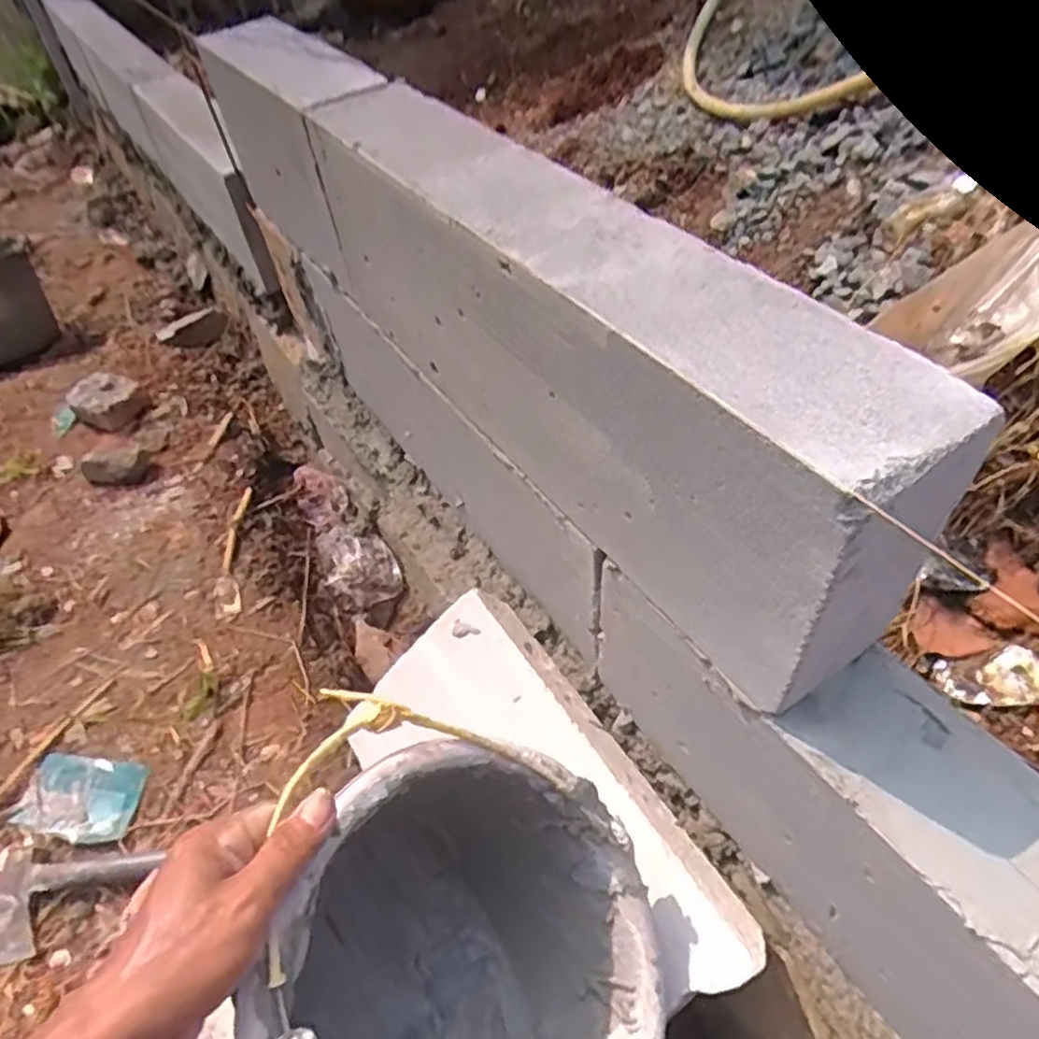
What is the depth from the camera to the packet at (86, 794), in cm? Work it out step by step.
Opposite edges: (29, 780), (136, 811)
Real span across the view: about 11.1 cm
Span in pixels = sqrt((136 - 29)^2 + (811 - 780)^2) = 111 px
Focal length: about 710 px
Distance = focal length * real span / span in pixels = 710 * 11.1 / 111 = 71.0 cm
